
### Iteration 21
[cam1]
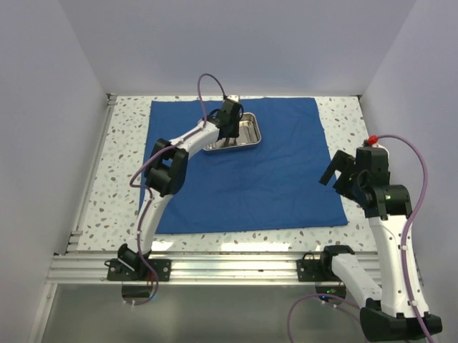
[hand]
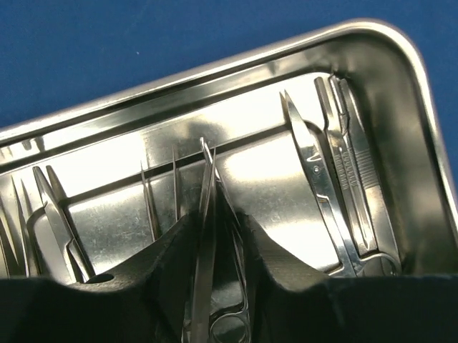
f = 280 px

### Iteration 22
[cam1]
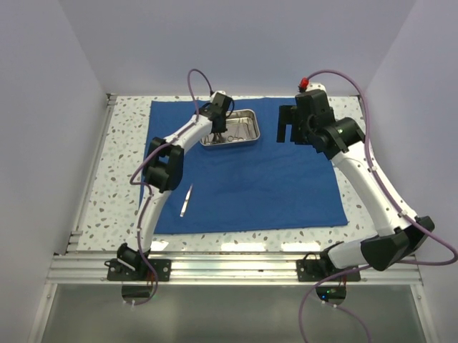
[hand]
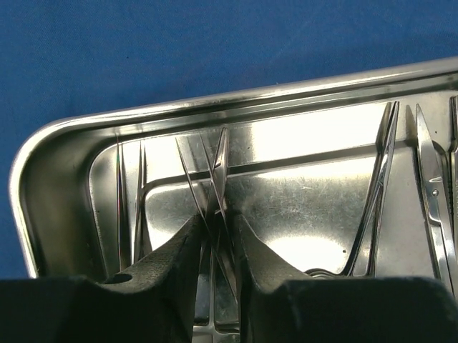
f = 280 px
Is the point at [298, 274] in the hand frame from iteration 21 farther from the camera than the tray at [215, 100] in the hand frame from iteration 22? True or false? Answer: False

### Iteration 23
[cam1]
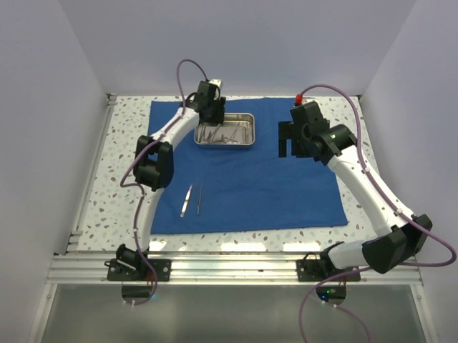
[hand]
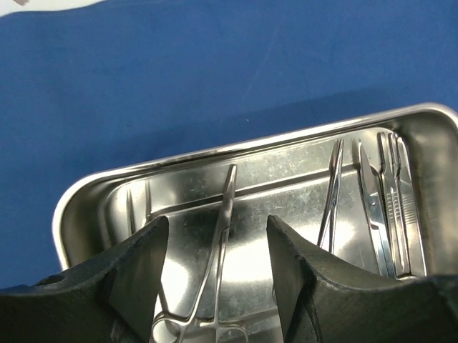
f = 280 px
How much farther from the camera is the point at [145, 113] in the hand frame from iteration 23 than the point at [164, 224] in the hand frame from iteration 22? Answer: 3.7 cm
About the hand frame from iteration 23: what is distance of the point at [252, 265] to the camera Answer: 20.1 cm
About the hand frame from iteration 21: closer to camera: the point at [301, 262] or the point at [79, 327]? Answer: The point at [79, 327]
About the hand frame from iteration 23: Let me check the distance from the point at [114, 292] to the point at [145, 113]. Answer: 13.6 cm
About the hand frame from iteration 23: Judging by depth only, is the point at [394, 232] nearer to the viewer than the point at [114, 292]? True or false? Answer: False
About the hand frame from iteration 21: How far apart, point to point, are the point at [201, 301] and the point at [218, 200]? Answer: 5.7 cm
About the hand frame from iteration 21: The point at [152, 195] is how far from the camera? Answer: 15.4 cm
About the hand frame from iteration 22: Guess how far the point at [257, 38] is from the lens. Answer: 14.4 cm
